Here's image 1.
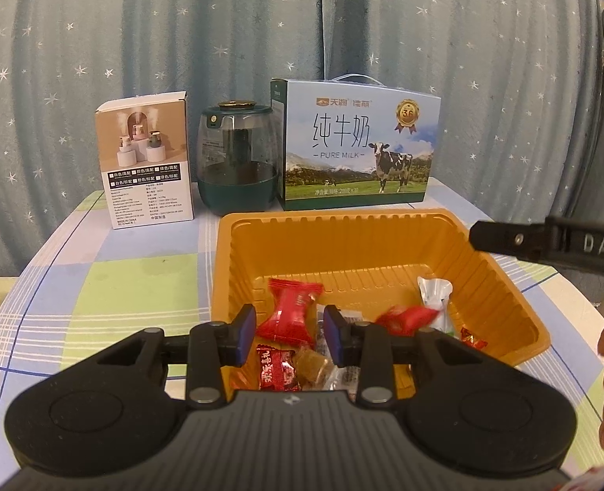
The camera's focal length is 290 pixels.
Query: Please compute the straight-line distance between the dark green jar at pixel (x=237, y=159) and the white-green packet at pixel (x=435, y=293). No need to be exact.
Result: roughly 305 millimetres
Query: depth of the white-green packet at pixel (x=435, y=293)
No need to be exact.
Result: roughly 275 millimetres
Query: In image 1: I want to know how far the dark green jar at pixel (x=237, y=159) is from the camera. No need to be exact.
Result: roughly 392 millimetres
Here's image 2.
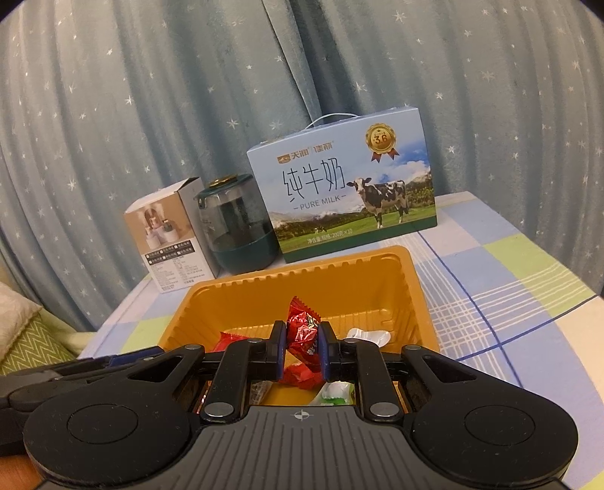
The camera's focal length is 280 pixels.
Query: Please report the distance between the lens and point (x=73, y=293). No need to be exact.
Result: roughly 864 millimetres
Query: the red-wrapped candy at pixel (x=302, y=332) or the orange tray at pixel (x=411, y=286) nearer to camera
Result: the red-wrapped candy
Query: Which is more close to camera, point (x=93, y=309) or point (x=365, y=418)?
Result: point (x=365, y=418)
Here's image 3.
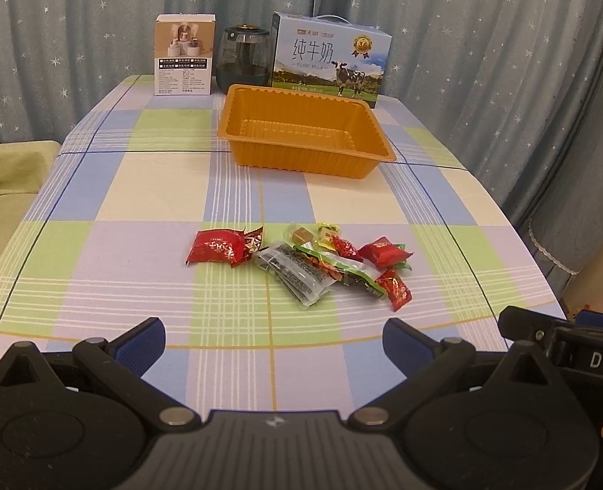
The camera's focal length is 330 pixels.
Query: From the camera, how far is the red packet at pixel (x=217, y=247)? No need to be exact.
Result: roughly 346 millimetres
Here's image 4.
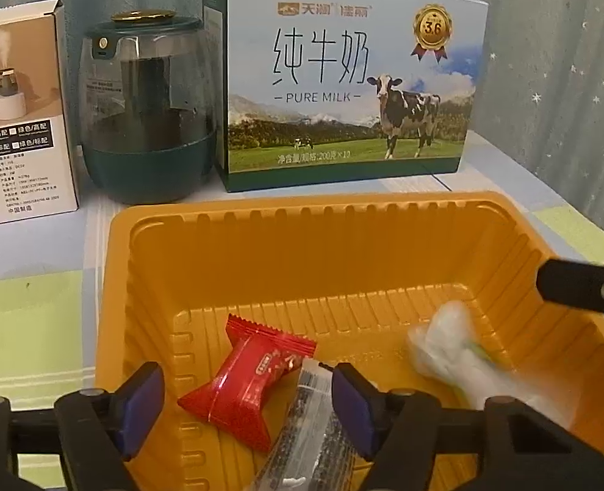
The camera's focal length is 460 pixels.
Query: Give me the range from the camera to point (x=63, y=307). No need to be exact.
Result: roughly 280 millimetres
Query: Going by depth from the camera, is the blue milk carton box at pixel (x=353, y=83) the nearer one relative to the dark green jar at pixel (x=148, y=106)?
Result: no
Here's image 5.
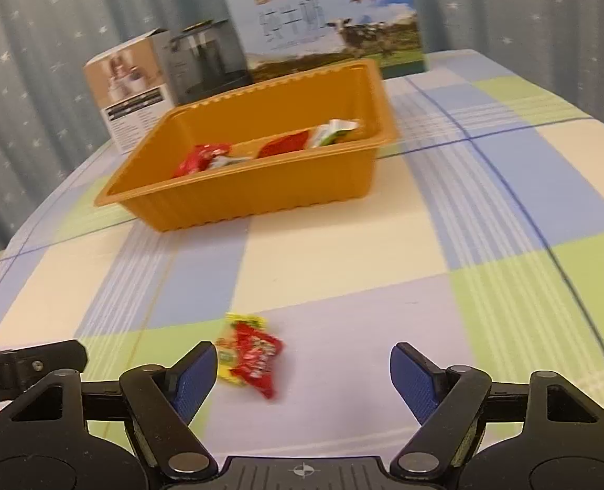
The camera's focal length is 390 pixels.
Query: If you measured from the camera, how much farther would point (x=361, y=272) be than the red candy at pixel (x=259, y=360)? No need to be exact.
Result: roughly 58 millimetres
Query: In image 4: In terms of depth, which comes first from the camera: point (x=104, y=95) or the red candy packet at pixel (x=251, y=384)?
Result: the red candy packet at pixel (x=251, y=384)
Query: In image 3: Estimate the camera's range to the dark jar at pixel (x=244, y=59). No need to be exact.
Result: roughly 662 millimetres
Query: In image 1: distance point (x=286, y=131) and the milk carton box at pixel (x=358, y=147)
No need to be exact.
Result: roughly 118 millimetres
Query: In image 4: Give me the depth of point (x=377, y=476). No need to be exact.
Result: roughly 67 millimetres
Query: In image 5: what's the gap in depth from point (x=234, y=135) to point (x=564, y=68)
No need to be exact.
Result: roughly 254 millimetres
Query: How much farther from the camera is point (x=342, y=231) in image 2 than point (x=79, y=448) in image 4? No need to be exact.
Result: 391 millimetres
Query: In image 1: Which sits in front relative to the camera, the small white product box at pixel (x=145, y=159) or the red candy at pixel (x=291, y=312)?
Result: the red candy
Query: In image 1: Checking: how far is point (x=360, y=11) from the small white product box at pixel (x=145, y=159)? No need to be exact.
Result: roughly 523 millimetres
